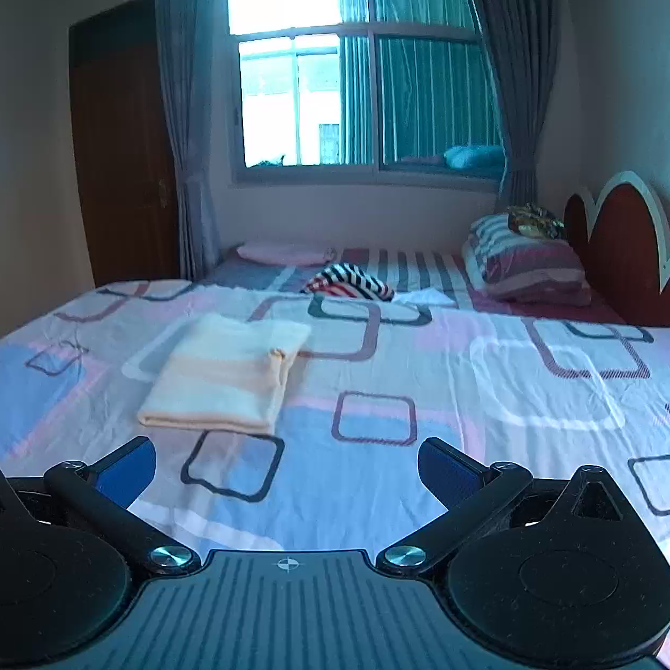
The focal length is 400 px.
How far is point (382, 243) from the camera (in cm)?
222.7
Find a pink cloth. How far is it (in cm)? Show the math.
Pixel: (266, 253)
Edge pixels: (237, 251), (334, 258)
Span in pixels = √((334 - 237)² + (258 - 251)²) = 97 px
Actual span ≈ 53.4 cm
Depth = focal length × actual span / span in pixels = 400 × 53.4 / 97 = 220.2 cm
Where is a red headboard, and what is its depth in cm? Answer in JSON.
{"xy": [616, 263], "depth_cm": 128.8}
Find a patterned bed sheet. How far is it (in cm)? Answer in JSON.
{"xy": [548, 395], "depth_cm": 50.5}
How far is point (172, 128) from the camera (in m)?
2.040
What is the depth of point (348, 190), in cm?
215.9
